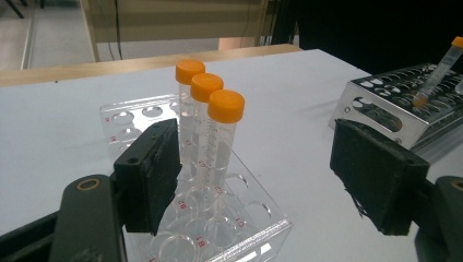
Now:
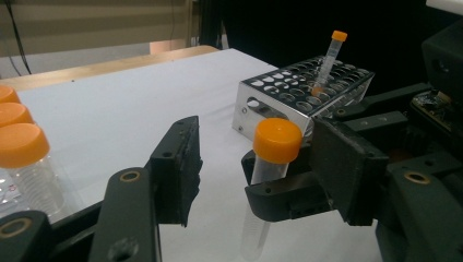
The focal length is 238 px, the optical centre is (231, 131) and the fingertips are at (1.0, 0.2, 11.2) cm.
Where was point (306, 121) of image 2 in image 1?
[424, 127]
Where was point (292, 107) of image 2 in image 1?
[407, 111]
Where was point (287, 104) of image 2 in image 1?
[403, 107]
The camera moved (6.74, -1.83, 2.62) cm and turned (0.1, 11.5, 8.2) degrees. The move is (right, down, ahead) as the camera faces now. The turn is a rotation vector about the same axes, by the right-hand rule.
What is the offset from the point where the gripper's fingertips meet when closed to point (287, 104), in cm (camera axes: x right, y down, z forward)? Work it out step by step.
Same point in image 1: (403, 107)
Lens distortion: small
With the camera's turn undone = (403, 107) rotated by (-0.1, -11.5, -8.2) degrees = (334, 92)
Shift in x = 334 - 287 = 47 px
Pixels from centre = 334 - 231 = 103 px
Depth = (focal length * move right - pixels from centre * move ahead) / shift = (238 * 6.74 - 103 * 2.62) / 47 = (1604.12 - 269.86) / 47 = 1334.26 / 47 = 28.4 cm
Right of the camera = (x - centre x) * depth / focal length = (287 - 231) * 28.4 / 238 = 6.7 cm
Down from the camera = (y - centre y) * depth / focal length = (104 - 131) * 28.4 / 238 = -3.2 cm
Offset = (right, down, depth) - fingertips = (6.7, -3.2, 28.4) - (1.0, 0.2, 11.2) = (5.7, -3.4, 17.2) cm
Between the fingers? no
